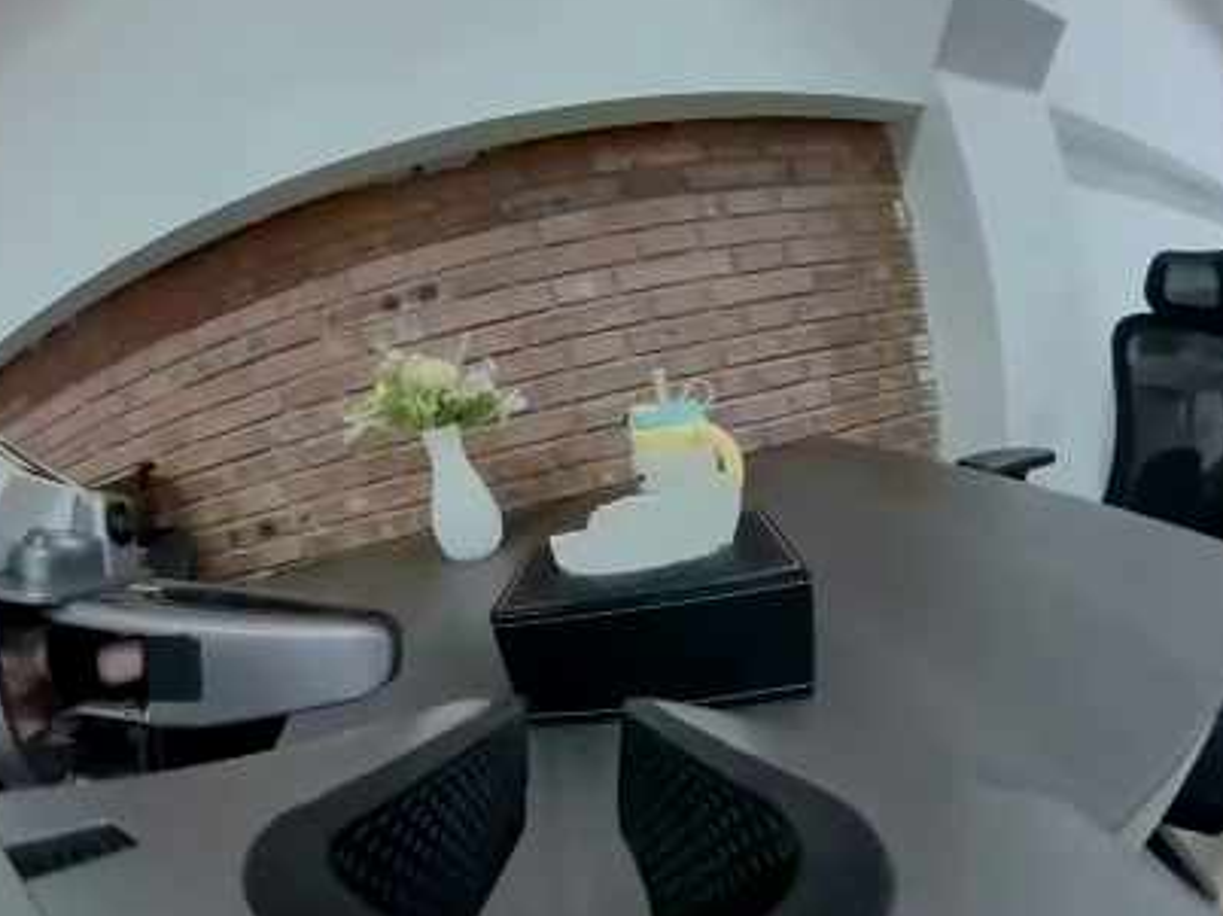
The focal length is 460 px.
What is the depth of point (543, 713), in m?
0.30
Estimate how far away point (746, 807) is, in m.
0.06
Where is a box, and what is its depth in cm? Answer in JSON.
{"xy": [655, 616], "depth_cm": 27.1}
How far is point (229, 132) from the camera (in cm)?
55.0
